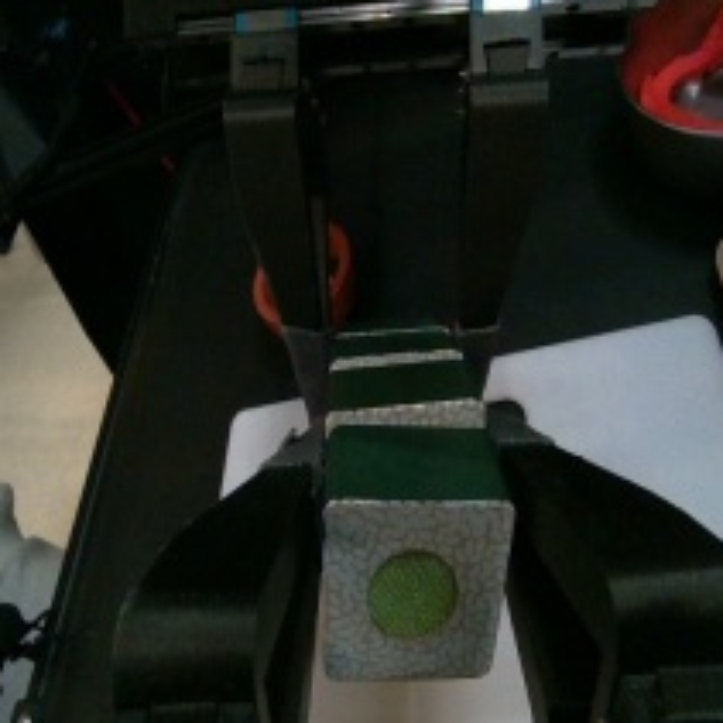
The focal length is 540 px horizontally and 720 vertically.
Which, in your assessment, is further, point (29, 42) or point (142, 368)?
point (29, 42)

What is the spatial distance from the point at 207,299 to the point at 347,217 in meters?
0.116

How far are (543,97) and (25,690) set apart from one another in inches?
13.99

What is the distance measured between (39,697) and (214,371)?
17.2cm

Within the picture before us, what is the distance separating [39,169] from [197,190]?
0.217 metres

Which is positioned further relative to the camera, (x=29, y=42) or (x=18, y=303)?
(x=18, y=303)

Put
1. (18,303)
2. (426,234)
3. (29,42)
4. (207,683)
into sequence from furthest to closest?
1. (18,303)
2. (29,42)
3. (426,234)
4. (207,683)

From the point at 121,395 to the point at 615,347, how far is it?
32.7 centimetres

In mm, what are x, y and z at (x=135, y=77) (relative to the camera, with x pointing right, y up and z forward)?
(-297, 281, 715)

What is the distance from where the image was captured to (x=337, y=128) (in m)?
0.463

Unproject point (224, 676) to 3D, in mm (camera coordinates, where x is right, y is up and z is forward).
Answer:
(-18, -31, 70)

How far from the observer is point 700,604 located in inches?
2.73

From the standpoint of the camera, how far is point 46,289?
2.214 metres

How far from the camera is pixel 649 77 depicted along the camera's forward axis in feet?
1.063

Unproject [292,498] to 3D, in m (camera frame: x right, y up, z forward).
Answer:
(-0.013, -0.019, 0.099)

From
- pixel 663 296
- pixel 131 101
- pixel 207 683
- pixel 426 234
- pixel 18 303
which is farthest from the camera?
pixel 18 303

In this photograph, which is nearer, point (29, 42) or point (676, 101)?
point (676, 101)

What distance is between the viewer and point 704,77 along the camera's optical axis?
32.0 cm

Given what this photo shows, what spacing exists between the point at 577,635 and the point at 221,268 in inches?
14.40

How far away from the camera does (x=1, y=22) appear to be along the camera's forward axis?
0.592 meters

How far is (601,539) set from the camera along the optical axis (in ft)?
0.260

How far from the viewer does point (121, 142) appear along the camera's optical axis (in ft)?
1.868

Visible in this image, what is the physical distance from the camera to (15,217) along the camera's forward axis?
0.616 meters
